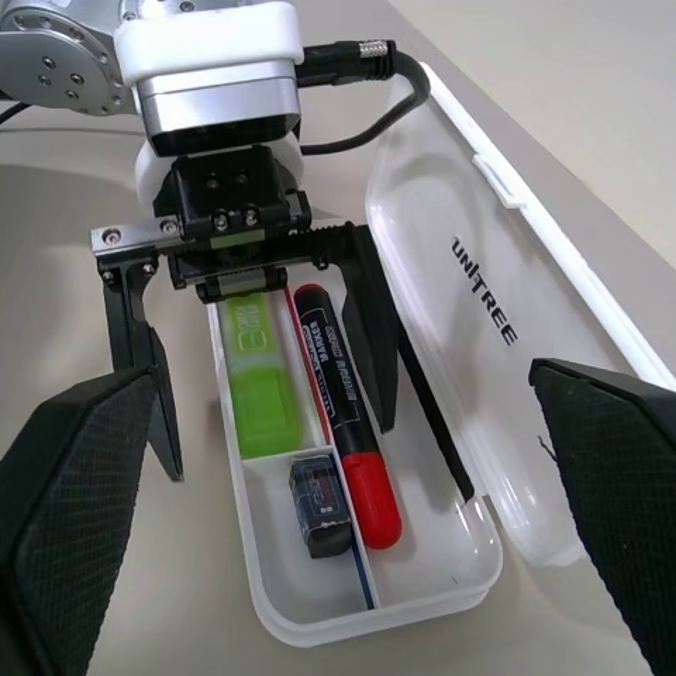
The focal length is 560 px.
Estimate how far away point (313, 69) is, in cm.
17.7
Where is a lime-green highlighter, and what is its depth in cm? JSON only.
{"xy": [259, 372], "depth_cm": 22.9}
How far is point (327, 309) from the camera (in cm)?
25.1
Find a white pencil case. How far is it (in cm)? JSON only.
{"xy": [417, 603], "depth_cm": 17.5}
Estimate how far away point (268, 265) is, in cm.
19.6
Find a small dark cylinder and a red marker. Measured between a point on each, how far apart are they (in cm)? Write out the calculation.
Small dark cylinder: at (320, 504), depth ≈ 19.2 cm
Red marker: at (344, 409), depth ≈ 21.7 cm
Difference in the image plane ≈ 3.2 cm
Depth difference = 21.7 - 19.2 = 2.5 cm
Distance = √(difference in the image plane² + depth difference²) = √(3.2² + 2.5²) = 4.1 cm
